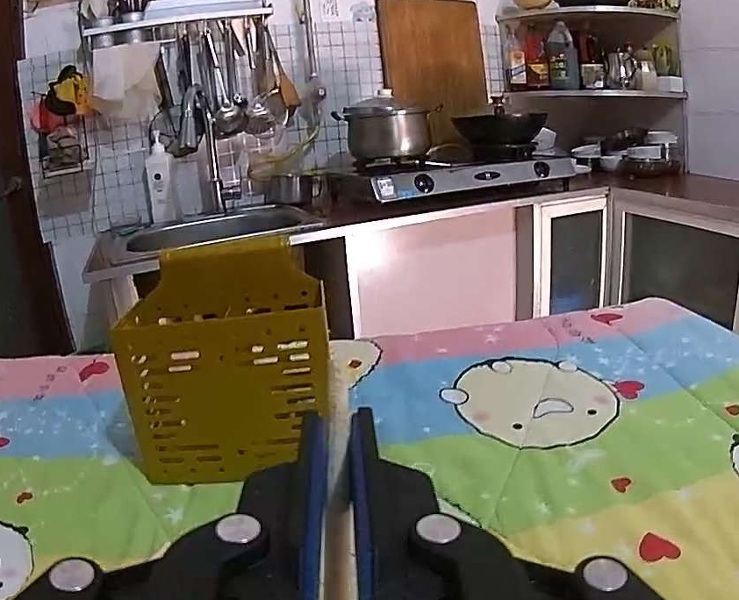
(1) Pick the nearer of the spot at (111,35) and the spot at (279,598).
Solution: The spot at (279,598), by the look of it.
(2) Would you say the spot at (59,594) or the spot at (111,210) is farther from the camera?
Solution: The spot at (111,210), it's more distant.
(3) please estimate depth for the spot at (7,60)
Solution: The depth is 1.27 metres.
